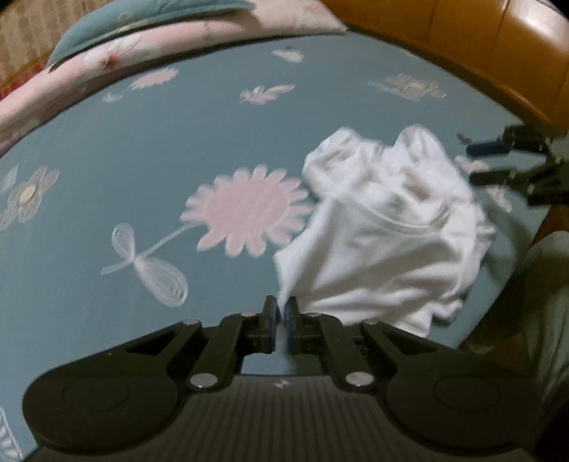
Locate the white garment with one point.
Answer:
(388, 231)

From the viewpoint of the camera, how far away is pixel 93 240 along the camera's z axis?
272mm

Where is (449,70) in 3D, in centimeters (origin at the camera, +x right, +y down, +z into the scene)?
(57.6, -58.4, 63.1)

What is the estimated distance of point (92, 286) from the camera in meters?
0.237

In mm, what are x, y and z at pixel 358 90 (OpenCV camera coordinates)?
(164, -320, 484)

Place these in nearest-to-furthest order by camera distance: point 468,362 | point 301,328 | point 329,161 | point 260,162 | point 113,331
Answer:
point 468,362 → point 301,328 → point 113,331 → point 329,161 → point 260,162

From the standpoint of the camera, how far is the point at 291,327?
101 millimetres

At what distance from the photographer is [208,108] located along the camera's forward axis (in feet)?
1.441

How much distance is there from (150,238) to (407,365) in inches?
11.09

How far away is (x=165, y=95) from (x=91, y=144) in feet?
0.666

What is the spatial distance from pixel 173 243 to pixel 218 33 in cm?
76.9

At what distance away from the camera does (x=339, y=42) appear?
0.735 metres

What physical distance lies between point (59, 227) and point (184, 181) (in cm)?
21.0

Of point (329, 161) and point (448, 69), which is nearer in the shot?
point (329, 161)

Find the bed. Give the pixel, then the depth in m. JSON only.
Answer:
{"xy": [106, 277], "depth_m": 0.244}

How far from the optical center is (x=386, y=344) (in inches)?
2.95

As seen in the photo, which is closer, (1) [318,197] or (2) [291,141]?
(1) [318,197]

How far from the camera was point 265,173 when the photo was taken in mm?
330

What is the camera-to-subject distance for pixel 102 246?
0.267 metres
